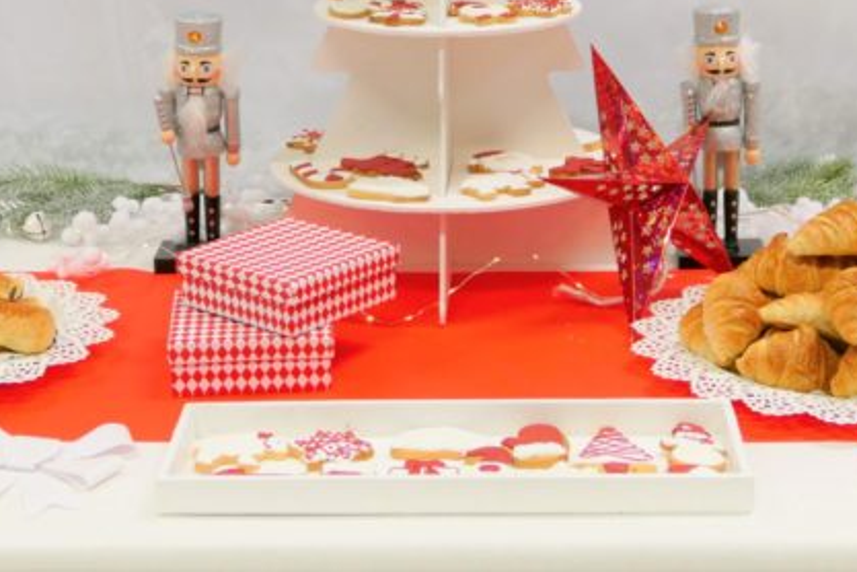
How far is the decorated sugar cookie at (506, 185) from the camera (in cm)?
228.0
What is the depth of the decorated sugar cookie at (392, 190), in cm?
226.8
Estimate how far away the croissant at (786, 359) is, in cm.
194.4
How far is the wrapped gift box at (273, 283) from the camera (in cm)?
207.4
